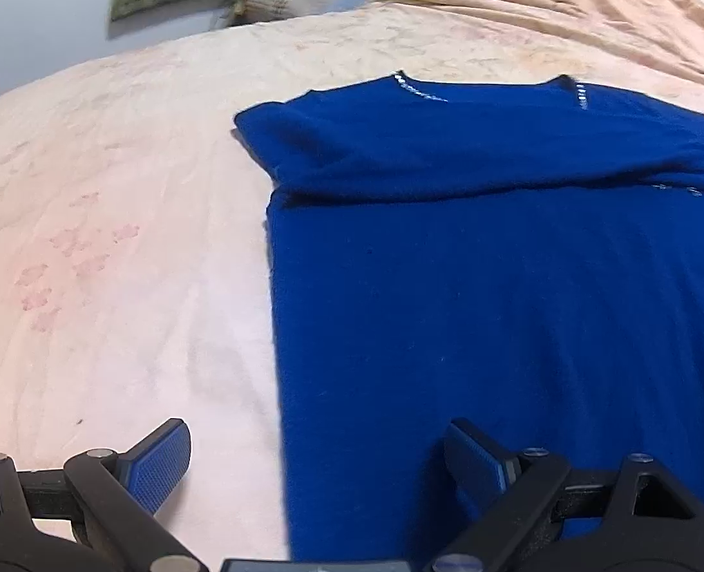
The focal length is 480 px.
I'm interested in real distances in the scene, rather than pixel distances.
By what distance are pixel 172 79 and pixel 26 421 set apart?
1.441ft

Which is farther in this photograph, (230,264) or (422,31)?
(422,31)

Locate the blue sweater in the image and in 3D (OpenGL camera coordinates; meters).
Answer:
(548, 301), at (0.094, -0.007, -0.216)

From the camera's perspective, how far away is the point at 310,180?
282mm

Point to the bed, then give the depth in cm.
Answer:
(65, 242), 27.4 cm

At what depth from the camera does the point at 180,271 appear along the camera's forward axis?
9.73 inches

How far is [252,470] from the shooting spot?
0.16m

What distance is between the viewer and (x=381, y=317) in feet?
0.70

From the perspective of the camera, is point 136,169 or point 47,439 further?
point 136,169

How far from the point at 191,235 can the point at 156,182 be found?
0.262ft

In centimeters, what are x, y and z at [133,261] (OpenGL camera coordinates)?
(-12.5, 1.5, -25.6)

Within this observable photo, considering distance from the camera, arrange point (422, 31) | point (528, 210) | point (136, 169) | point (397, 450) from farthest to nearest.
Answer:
point (422, 31)
point (136, 169)
point (528, 210)
point (397, 450)

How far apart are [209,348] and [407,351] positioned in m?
0.09

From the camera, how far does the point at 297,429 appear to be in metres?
0.17

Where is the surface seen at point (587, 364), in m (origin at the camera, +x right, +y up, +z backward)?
(0.101, -0.032, -0.187)

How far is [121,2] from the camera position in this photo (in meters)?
1.10

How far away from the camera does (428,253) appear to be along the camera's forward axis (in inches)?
9.68

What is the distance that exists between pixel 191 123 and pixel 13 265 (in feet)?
0.66

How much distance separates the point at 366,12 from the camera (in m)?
0.70
